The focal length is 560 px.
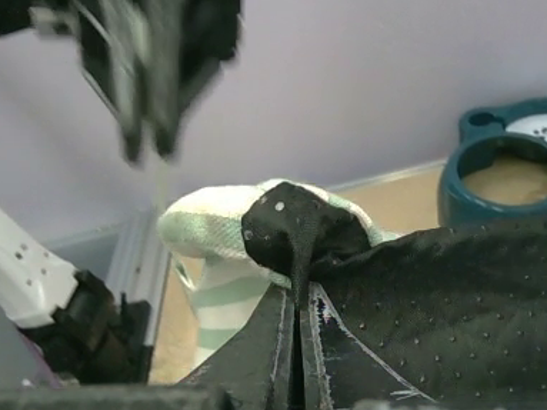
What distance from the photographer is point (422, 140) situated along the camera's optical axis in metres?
0.80

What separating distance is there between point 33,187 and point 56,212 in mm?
53

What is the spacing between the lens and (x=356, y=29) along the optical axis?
0.69m

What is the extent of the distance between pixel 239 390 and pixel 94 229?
86.4 centimetres

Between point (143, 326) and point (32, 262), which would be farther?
point (143, 326)

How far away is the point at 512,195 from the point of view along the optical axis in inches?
26.56

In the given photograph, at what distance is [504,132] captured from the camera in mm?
690

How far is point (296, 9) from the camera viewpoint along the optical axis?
2.224 ft

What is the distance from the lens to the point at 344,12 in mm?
680

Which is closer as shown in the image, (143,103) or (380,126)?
(143,103)

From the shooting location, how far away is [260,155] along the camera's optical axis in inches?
32.22

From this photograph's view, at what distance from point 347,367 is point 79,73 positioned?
723 mm

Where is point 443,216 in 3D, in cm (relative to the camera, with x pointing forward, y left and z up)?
(65.5, -20.1, -1.4)

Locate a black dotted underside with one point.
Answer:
(522,289)

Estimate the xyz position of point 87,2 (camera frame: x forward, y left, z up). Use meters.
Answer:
(0.174, 0.056, 0.061)

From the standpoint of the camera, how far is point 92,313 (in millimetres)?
579

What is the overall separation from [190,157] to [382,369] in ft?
2.47

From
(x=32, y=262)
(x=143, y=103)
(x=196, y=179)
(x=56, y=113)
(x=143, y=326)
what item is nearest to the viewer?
(x=143, y=103)
